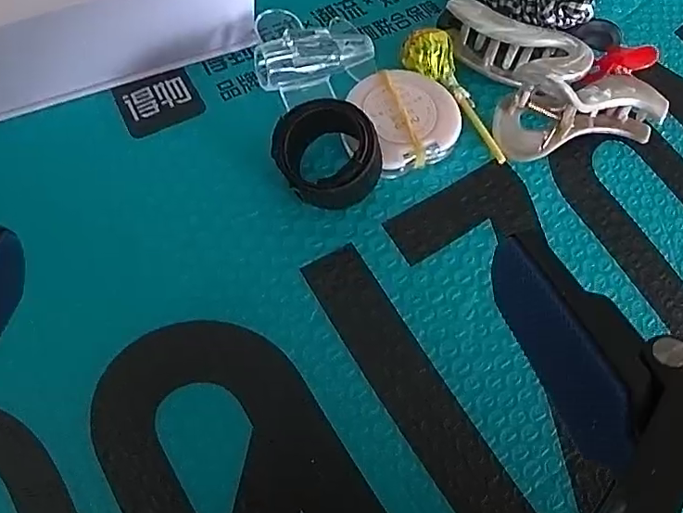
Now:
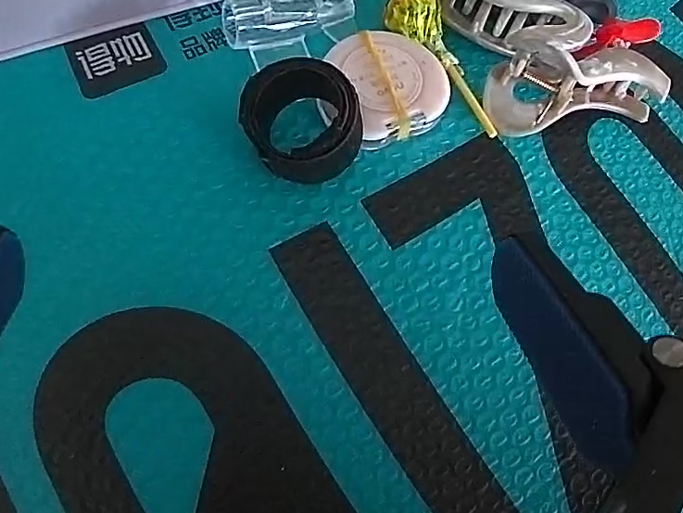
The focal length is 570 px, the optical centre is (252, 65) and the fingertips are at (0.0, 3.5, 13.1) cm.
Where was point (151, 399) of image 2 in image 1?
[196, 402]
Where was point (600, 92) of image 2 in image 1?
[603, 117]
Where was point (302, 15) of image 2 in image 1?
[326, 57]
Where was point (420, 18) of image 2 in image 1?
[433, 56]
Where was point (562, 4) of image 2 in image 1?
[565, 37]
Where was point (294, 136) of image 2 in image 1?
[320, 167]
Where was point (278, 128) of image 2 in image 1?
[307, 160]
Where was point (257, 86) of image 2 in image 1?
[287, 124]
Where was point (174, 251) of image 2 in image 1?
[215, 272]
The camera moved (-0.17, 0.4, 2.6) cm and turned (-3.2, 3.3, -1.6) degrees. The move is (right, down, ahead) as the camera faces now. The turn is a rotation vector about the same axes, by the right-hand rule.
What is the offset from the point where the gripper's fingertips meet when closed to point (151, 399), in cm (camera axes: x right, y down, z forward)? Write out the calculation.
Match in image 1: (196, 402)
Lens distortion: too large to triangulate
Depth by eye ≈ 15.7 cm
Right of the camera ≈ -3.2 cm
Down from the camera ≈ 10.6 cm
From the fingertips = (right, down, depth) - fingertips = (-3.2, 10.6, 15.7) - (0.0, 3.5, 13.1) = (-3.2, 7.1, 2.6) cm
Would the fingertips close on that exact spot? no
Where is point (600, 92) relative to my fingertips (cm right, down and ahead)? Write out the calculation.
Match in image 1: (603, 117)
Lens distortion: too large to triangulate
Depth by eye ≈ 22.1 cm
Right of the camera ≈ 15.6 cm
Down from the camera ≈ 1.2 cm
From the fingertips = (right, down, depth) - fingertips = (15.6, 1.2, 22.1) - (0.0, 3.5, 13.1) = (15.6, -2.3, 9.0) cm
Would the fingertips close on that exact spot? no
